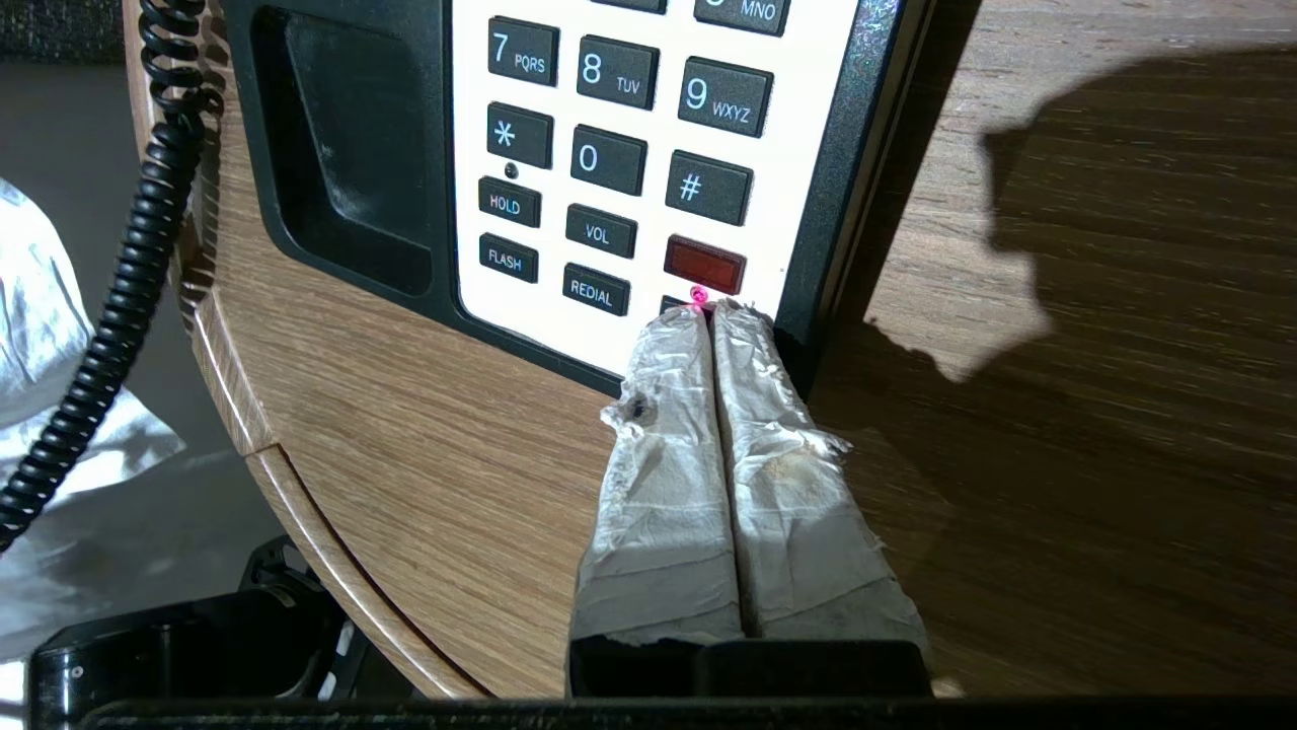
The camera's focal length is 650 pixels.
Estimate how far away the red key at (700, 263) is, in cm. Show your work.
Physical size ≈ 1.5 cm
Endpoints: (666, 253), (742, 277)
Size in the image = √((742 − 666)² + (277 − 253)²) = 80 px
Depth = focal length × physical size ÷ size in the image = 650 × 1.5 ÷ 80 = 12.2 cm
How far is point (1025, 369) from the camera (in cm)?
12.9
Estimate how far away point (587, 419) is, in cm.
18.4
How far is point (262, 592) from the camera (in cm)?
50.5
